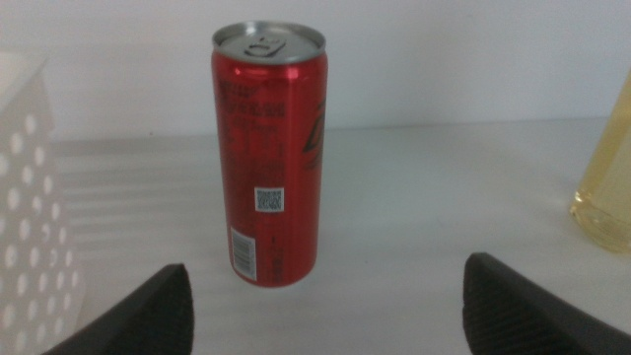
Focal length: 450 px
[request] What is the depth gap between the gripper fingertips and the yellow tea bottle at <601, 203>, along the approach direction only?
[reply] 19.0 centimetres
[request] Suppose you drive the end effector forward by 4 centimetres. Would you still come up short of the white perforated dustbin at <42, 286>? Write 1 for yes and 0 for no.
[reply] 1
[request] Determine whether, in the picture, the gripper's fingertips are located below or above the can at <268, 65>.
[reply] Below
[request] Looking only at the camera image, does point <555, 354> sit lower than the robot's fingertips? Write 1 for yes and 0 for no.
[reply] 1
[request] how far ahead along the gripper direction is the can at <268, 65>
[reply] 8.7 centimetres
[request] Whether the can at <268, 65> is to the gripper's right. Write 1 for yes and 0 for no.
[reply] 0
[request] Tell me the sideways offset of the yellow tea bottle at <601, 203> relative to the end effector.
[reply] Right 19.9 centimetres
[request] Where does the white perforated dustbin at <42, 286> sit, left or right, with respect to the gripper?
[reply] Left
